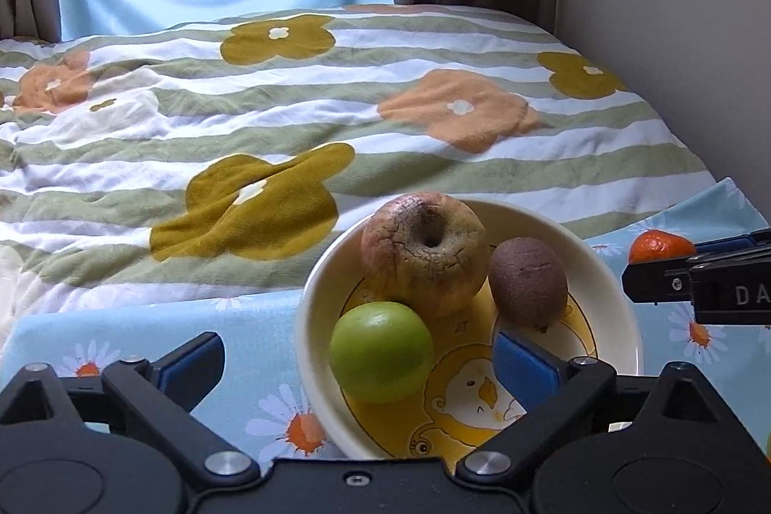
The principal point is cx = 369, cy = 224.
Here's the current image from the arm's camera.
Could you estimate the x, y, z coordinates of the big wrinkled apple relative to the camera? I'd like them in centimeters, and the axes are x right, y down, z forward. (3.4, 0.9, 22.3)
